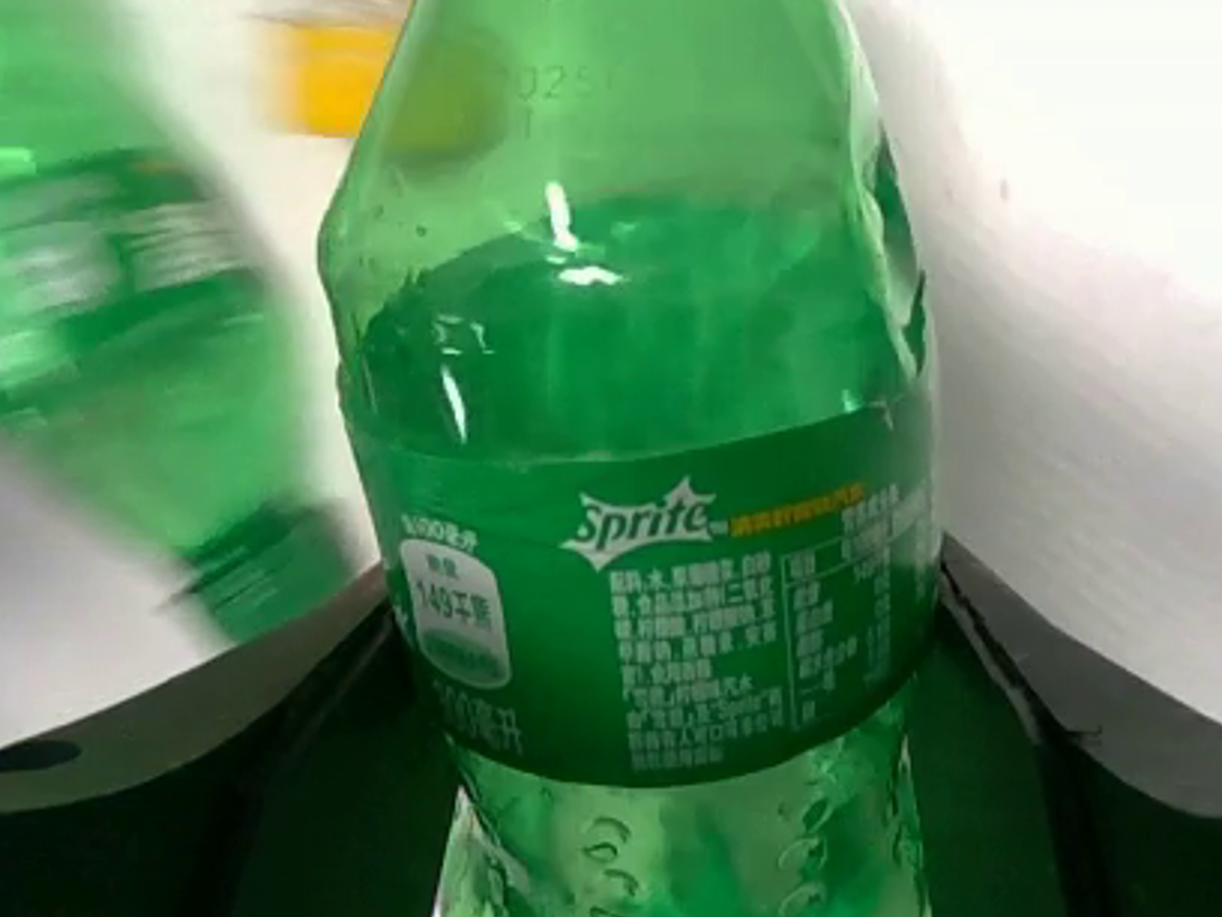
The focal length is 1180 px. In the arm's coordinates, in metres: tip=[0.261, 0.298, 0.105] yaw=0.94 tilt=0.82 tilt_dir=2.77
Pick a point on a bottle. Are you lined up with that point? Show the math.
Bottle: at (618, 253)
Where the gripper would land if lowered straight down: (693, 550)
Gap right in the image ~ 0.013 m (measured in the arm's xy plane; from this camera angle, the point appears left of the landing spot)
Gap up in the image ~ 0.035 m
Image right, in the arm's axes = (cos(yaw), sin(yaw)) = (cos(0.94), sin(0.94)) = (0.590, 0.808)
Image up, in the arm's axes = (-sin(yaw), cos(yaw)) = (-0.808, 0.590)
Move = gap right * image right + gap up * image up = 0.013 * (0.590, 0.808) + 0.035 * (-0.808, 0.590) = (-0.021, 0.031) m
New position = tip + move = (0.261, 0.298) + (-0.021, 0.031) = (0.240, 0.329) m
Distance to move = sqrt((-0.021)**2 + 0.031**2) = 0.037 m
Lined up (within 0.02 m)? 0.037 >= 0.02, so no
